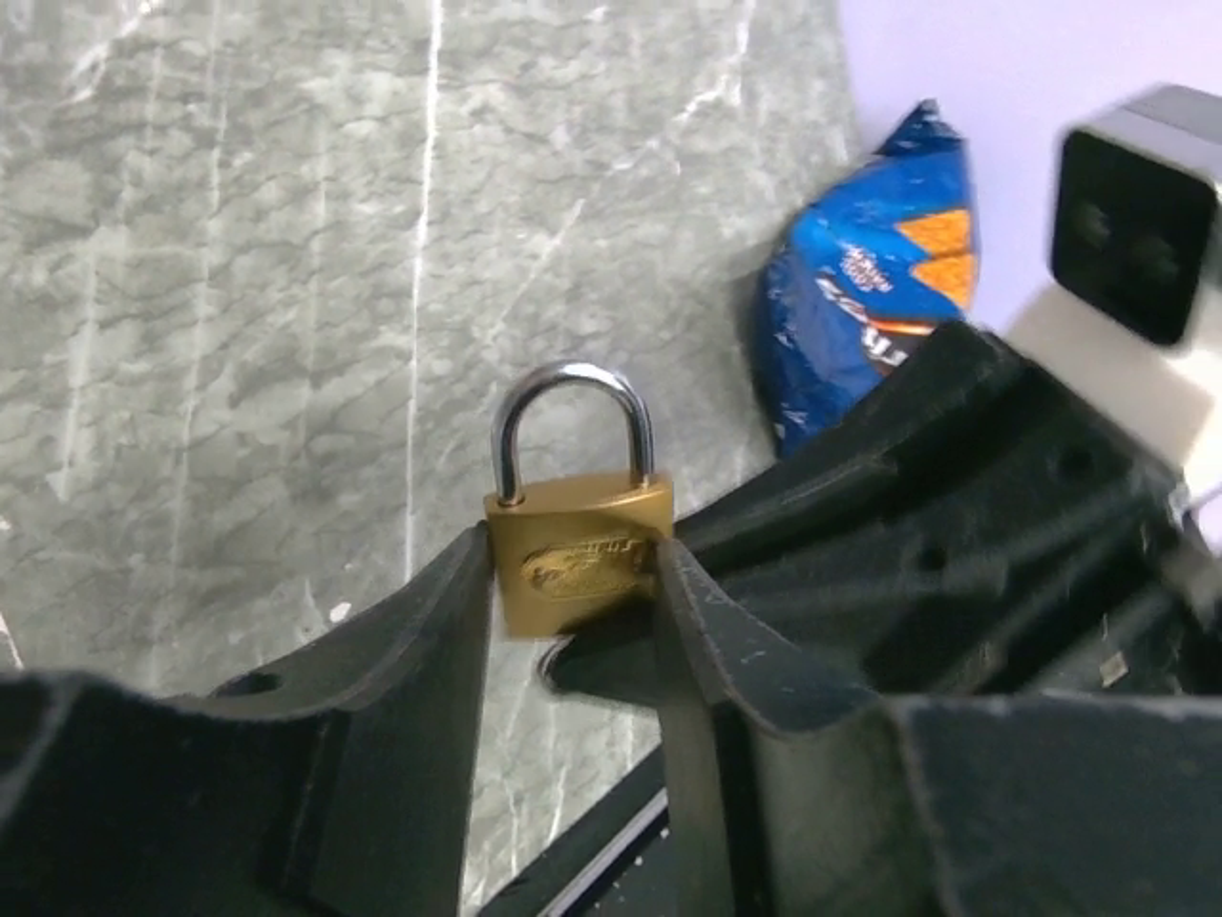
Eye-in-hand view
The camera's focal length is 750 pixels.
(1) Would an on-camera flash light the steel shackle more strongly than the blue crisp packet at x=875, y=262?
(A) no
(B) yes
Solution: B
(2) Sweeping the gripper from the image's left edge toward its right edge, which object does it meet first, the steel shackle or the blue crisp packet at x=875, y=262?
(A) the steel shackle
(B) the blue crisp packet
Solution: A
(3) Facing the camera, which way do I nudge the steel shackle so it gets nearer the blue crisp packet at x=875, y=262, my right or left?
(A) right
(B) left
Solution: B
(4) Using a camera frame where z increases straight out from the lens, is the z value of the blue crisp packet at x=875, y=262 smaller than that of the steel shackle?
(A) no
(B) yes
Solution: A
